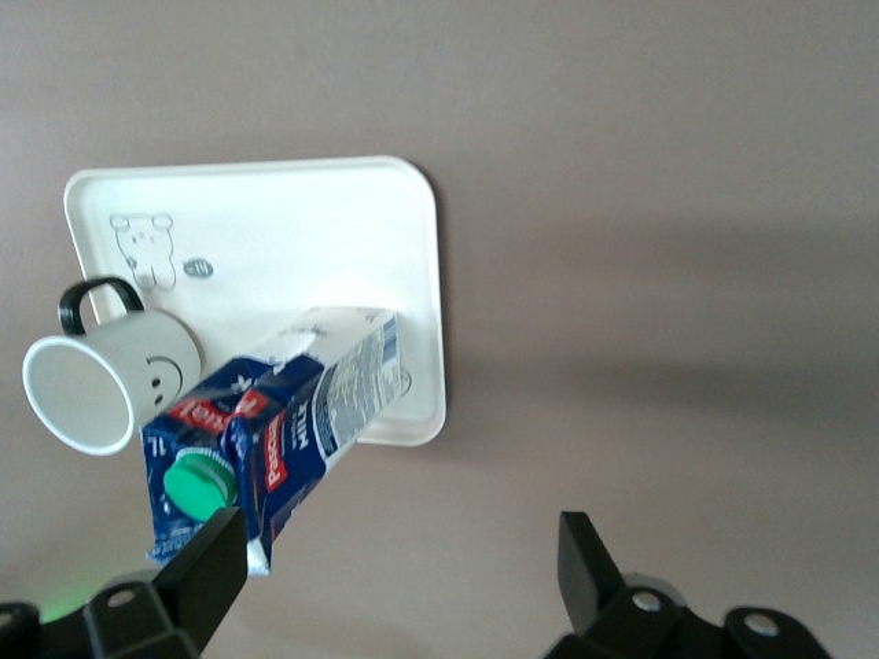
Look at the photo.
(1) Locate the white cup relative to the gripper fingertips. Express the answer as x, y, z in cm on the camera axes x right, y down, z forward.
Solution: (-27.6, -1.7, 27.2)
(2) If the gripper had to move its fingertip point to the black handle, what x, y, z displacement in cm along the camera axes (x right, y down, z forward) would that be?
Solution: (-25.7, -8.2, 21.6)
